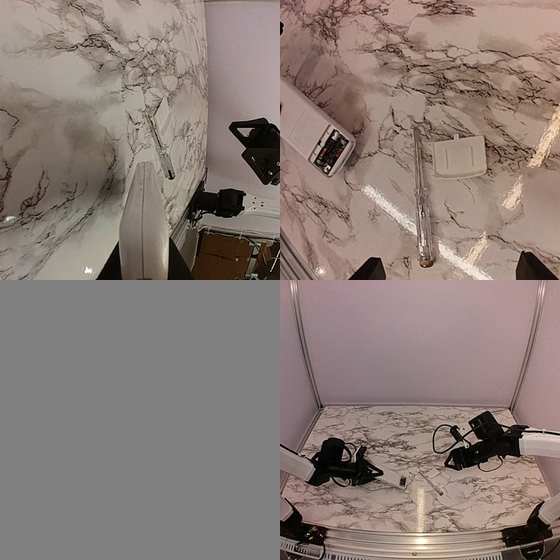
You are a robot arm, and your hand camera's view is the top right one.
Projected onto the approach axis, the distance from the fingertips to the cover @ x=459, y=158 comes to 12.1 cm.
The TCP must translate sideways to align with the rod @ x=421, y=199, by 2.4 cm to the left.
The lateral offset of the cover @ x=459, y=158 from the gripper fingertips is 1.0 cm to the right.
